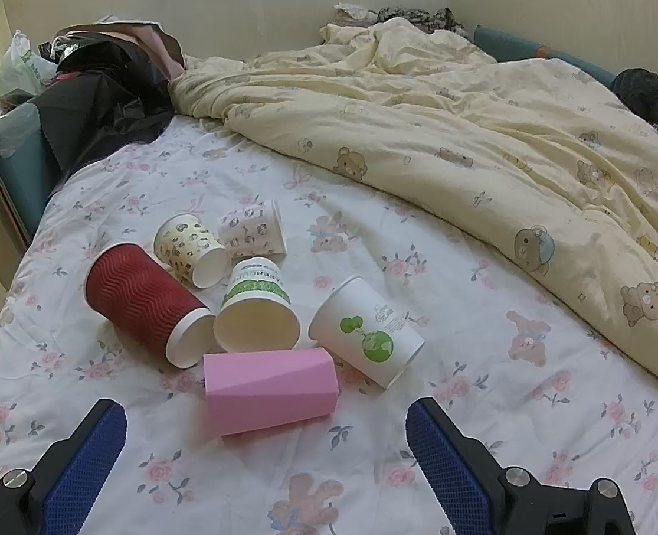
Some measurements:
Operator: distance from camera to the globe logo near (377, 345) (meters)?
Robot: Around 0.275 meters.
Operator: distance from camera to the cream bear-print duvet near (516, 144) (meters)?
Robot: Around 0.530 meters.
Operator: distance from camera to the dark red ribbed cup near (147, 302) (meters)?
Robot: Around 0.290 meters.
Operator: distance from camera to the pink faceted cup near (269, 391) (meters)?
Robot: Around 0.238 meters.
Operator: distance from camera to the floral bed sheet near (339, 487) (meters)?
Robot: Around 0.227 meters.
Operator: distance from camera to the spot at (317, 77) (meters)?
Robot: Around 0.761 meters.
